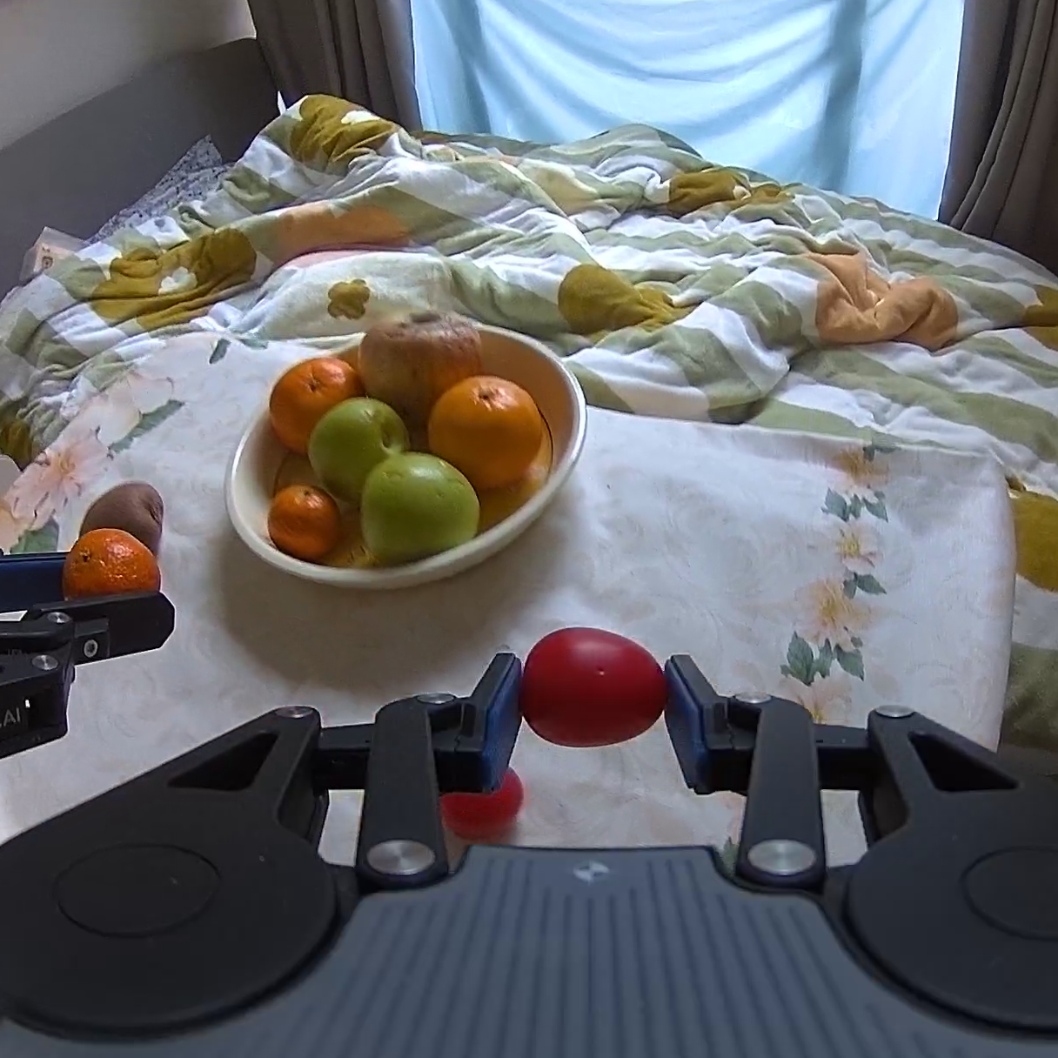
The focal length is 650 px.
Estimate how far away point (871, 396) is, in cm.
67.8
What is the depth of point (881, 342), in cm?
73.3
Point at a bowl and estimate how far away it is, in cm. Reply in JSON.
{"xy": [257, 465], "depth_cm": 33.0}
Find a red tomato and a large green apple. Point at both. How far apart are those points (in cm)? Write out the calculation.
Red tomato: pixel (591, 689), depth ≈ 12.6 cm
Large green apple: pixel (417, 501), depth ≈ 26.5 cm
Difference in the image plane ≈ 8.2 cm
Depth difference = 26.5 - 12.6 = 13.9 cm
Distance = √(difference in the image plane² + depth difference²) = √(8.2² + 13.9²) = 16.1 cm
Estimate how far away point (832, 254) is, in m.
0.794
